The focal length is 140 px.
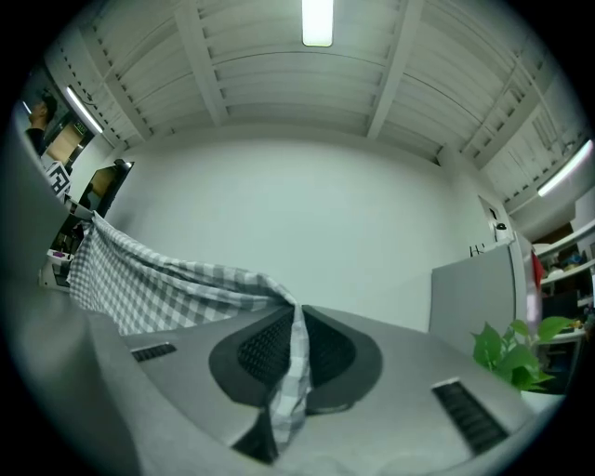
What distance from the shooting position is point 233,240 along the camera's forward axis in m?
0.761

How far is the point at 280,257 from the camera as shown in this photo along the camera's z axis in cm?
72.5

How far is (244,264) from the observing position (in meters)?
0.711

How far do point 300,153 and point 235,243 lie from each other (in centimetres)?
83.8

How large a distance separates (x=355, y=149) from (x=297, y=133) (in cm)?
56.1

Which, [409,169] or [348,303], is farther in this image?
[409,169]

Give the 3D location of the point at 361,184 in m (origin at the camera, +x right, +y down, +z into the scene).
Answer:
(0.444, -0.364, 0.909)

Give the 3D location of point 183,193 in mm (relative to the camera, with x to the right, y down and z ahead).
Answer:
(-915, -335, 905)

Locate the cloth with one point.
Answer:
(290, 373)

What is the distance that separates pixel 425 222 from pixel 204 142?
215.3 cm

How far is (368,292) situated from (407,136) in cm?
165.3

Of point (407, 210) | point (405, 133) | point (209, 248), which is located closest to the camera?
point (209, 248)

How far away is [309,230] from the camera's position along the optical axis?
0.781 m

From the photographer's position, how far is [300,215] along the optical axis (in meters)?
0.817

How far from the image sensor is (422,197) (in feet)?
2.894

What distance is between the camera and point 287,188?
2.924 feet

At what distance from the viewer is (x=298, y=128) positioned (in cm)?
118.1
